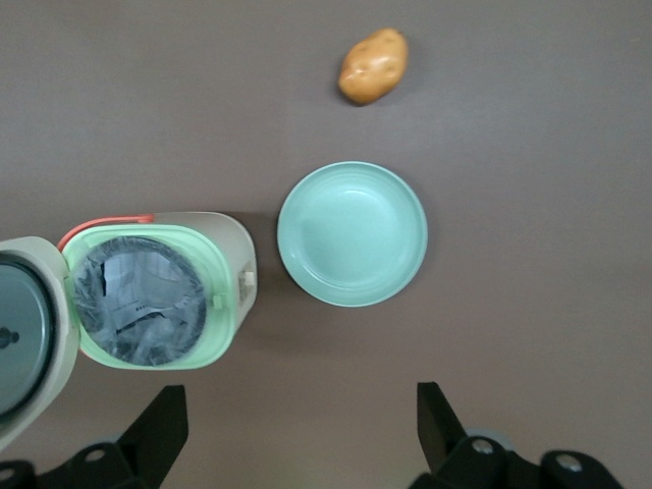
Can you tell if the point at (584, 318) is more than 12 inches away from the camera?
Yes

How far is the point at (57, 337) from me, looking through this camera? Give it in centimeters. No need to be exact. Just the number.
38

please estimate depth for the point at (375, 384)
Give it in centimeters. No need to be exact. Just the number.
60

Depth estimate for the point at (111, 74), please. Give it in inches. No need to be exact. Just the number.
21

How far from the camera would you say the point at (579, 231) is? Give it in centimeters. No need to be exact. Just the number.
53

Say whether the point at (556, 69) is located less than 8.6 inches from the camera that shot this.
No

